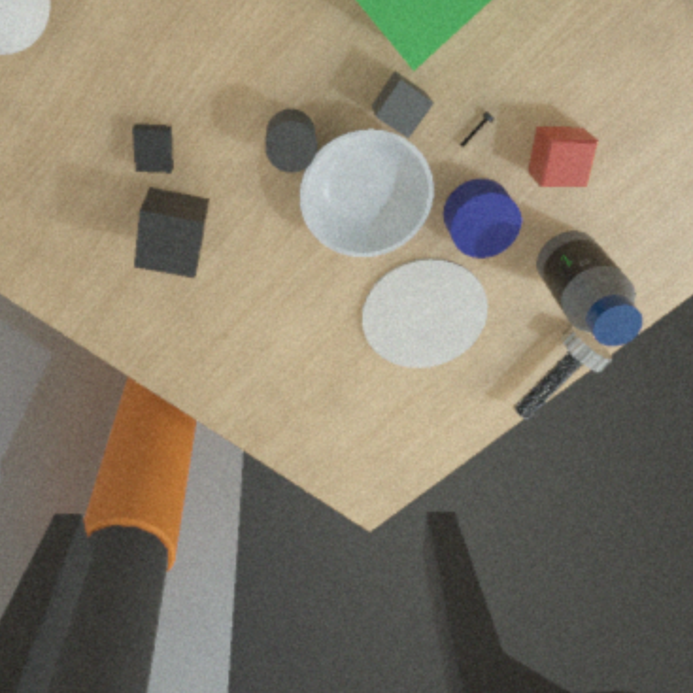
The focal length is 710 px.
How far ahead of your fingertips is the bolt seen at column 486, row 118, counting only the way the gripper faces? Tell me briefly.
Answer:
0.362 m from the fingertips.
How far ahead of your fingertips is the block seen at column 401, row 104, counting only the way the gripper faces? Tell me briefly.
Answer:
0.342 m from the fingertips.
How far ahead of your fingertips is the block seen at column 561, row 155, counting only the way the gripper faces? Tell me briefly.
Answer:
0.341 m from the fingertips.
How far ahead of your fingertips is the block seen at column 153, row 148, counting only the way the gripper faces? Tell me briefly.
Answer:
0.352 m from the fingertips.
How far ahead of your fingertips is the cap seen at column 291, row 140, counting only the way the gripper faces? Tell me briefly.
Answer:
0.338 m from the fingertips.
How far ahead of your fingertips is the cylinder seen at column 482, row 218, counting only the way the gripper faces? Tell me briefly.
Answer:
0.345 m from the fingertips.
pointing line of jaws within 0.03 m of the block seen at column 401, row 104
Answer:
no
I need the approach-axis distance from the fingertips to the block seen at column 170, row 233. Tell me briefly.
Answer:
Around 0.326 m to go.
